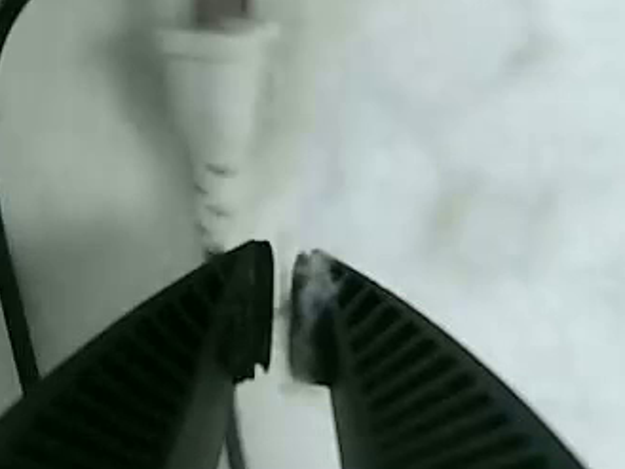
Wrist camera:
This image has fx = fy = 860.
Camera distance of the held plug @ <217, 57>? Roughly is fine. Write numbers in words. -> Fifteen centimetres.
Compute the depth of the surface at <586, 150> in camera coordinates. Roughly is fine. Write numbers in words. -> Fifteen centimetres.
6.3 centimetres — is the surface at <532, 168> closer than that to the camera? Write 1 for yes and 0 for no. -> 0
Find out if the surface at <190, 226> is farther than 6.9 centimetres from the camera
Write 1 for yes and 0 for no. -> 1
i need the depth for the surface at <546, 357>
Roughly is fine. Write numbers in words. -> Sixteen centimetres.
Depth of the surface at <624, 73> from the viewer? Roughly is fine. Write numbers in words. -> Fifteen centimetres.
